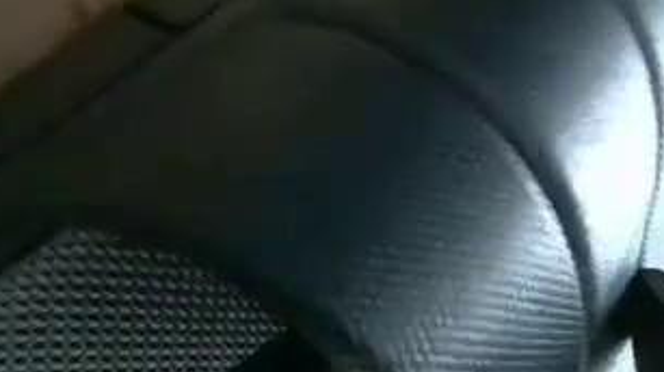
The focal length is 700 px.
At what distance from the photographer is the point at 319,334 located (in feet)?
0.23

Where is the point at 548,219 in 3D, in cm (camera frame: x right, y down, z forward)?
(2.6, 0.4, 8.0)

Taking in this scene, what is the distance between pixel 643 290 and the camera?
0.09 m

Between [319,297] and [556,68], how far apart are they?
0.04 m

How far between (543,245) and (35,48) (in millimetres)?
64

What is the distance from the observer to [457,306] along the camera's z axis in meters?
0.07

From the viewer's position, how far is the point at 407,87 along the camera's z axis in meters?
0.08

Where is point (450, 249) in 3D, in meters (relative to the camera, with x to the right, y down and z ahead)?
(0.013, 0.007, 0.074)

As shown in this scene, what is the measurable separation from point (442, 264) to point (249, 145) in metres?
0.02

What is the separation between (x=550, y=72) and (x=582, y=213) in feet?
0.06

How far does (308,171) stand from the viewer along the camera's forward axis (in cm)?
7.2

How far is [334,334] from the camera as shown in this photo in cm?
6.8

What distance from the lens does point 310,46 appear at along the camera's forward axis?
79mm

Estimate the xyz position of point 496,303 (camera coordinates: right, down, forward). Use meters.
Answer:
(0.019, 0.013, 0.077)

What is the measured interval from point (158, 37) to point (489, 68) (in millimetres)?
39

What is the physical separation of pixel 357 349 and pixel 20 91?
50 millimetres

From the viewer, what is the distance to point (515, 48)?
3.17 inches

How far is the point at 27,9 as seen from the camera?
85mm
